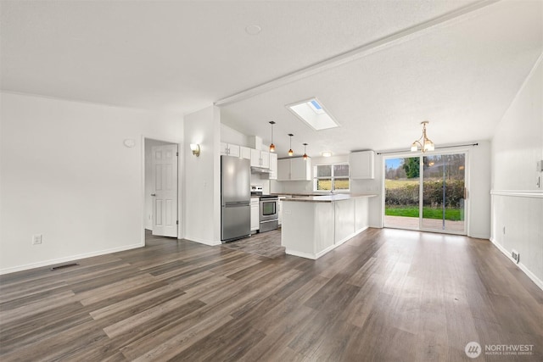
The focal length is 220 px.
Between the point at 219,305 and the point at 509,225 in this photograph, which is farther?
the point at 509,225

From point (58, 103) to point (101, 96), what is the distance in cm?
59

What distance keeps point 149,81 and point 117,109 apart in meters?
1.27

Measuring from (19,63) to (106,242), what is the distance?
269 cm

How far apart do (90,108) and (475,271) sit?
6211 millimetres

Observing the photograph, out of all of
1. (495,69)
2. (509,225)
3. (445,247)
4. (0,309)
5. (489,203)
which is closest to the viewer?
(0,309)

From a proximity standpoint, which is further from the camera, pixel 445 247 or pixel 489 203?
pixel 489 203

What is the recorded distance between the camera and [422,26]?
2.19 meters

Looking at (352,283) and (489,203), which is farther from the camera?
(489,203)

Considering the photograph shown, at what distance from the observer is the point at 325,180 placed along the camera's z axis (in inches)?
297

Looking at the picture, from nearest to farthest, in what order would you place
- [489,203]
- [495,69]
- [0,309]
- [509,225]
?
[0,309] → [495,69] → [509,225] → [489,203]

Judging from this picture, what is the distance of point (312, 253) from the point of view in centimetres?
353

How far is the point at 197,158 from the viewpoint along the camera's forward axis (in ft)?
15.2

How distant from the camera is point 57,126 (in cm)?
334

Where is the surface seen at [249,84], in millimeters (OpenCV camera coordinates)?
(-339, -1515, 3502)

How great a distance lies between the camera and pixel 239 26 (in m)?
2.17

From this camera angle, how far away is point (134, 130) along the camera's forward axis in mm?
4152

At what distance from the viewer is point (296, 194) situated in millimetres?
6758

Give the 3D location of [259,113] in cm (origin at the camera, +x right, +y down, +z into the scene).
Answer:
(-26, -145, 478)

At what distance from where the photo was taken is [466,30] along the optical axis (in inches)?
88.7

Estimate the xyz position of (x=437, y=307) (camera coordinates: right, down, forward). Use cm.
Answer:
(155, 118, 209)

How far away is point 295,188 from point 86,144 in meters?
5.82

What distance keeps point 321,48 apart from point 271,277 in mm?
2794
